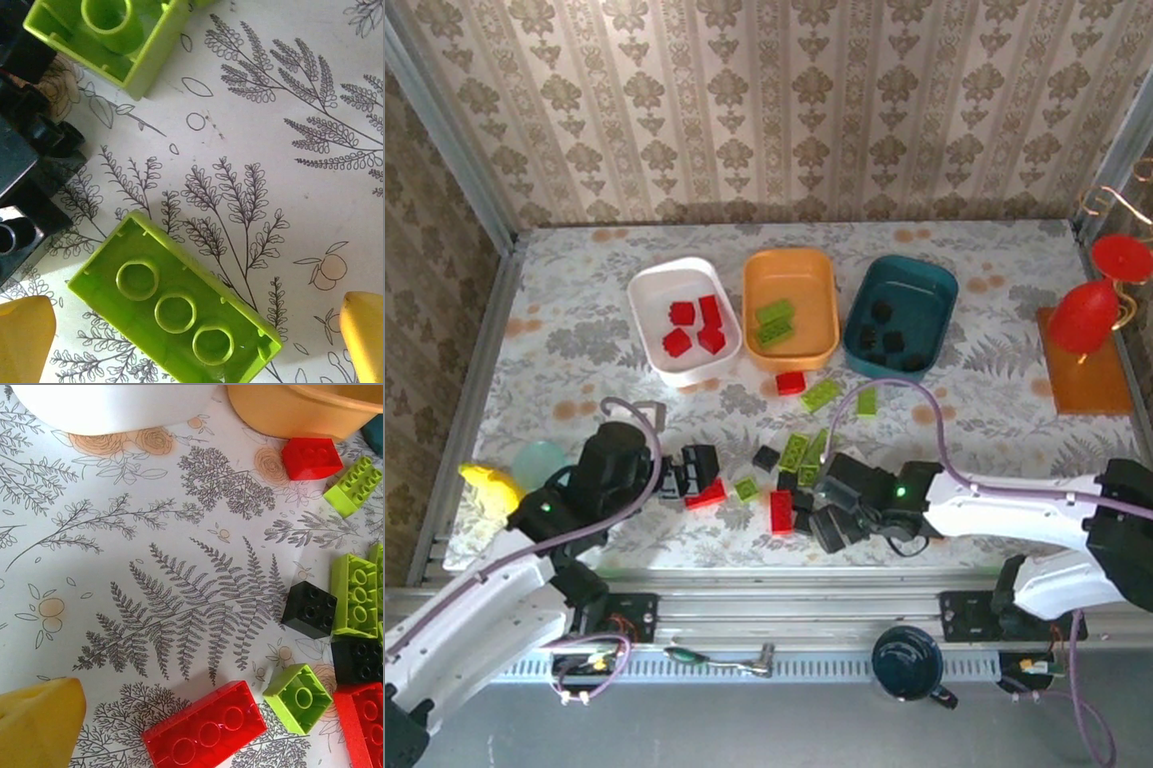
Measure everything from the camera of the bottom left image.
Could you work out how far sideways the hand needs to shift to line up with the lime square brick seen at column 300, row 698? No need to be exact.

right by 4cm

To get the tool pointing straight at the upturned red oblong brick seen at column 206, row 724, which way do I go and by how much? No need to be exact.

left by 2cm; down by 8cm

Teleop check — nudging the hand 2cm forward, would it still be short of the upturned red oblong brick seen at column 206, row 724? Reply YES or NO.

YES

